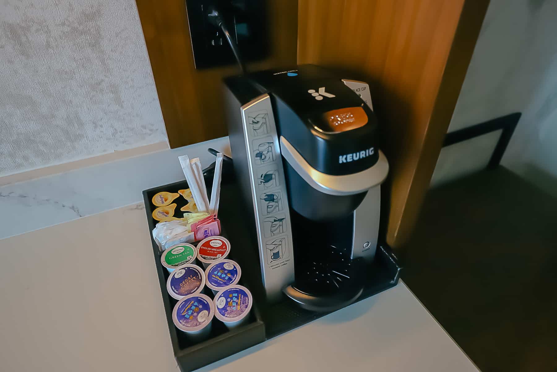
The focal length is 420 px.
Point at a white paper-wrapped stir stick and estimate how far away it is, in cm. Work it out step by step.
Position in the image: (216, 185)
Edge pixels: (213, 213), (220, 152)
Size in pixels = √((220 − 213)² + (213 − 152)²) = 61 px
Physical size ≈ 9.1 cm
Depth = focal length × physical size ÷ size in pixels = 420 × 9.1 ÷ 61 = 62.7 cm
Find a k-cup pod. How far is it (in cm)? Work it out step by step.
Position in the image: (194, 316)
Edge pixels: (194, 294), (194, 338)
Size in pixels = 338 − 294 = 44 px
Physical size ≈ 5.5 cm
Depth = focal length × physical size ÷ size in pixels = 420 × 5.5 ÷ 44 = 52.5 cm
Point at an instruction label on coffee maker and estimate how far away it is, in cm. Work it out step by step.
Position in the image: (268, 196)
Edge pixels: (256, 97), (280, 295)
Size in pixels = √((280 − 256)² + (295 − 97)²) = 199 px
Physical size ≈ 24.2 cm
Depth = focal length × physical size ÷ size in pixels = 420 × 24.2 ÷ 199 = 51.1 cm
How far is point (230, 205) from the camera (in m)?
0.730
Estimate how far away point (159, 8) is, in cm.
60.4
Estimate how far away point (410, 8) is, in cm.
46.7
